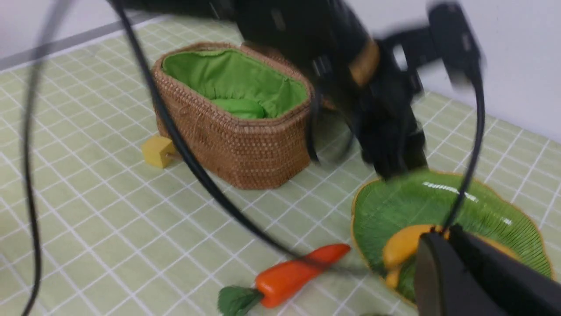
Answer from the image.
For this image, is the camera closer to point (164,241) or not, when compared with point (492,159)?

yes

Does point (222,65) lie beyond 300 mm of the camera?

yes

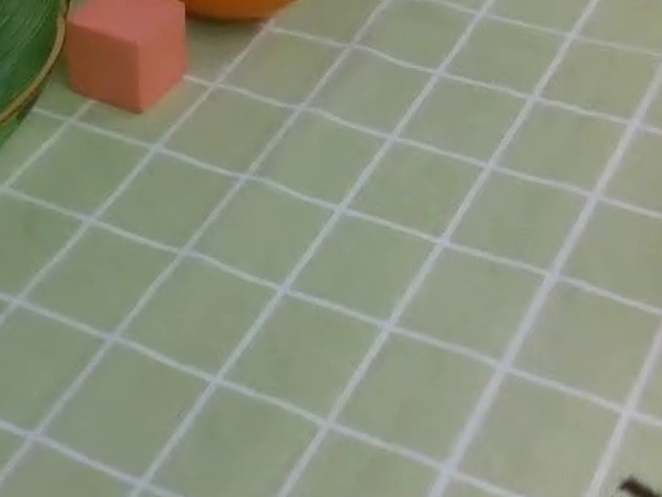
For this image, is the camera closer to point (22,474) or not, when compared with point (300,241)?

yes

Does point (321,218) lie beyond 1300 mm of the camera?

no

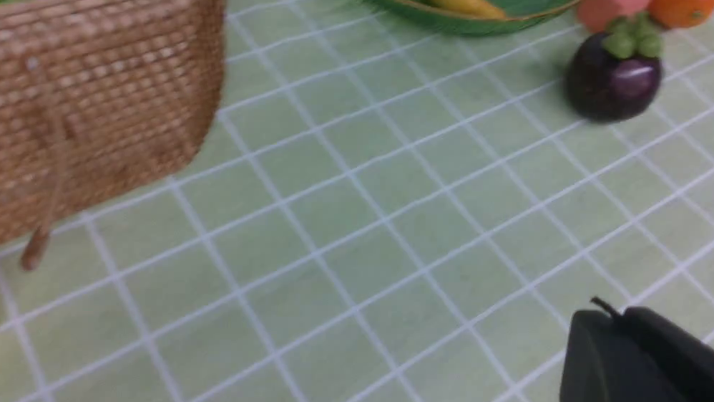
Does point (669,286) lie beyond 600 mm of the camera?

no

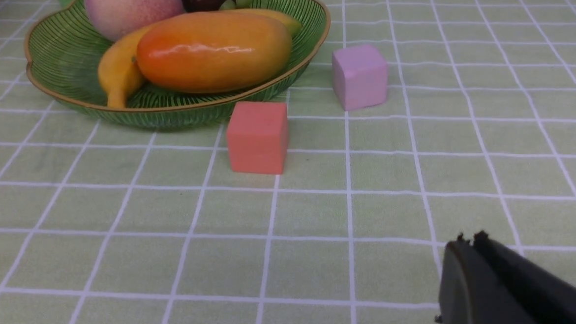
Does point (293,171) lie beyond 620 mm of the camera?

no

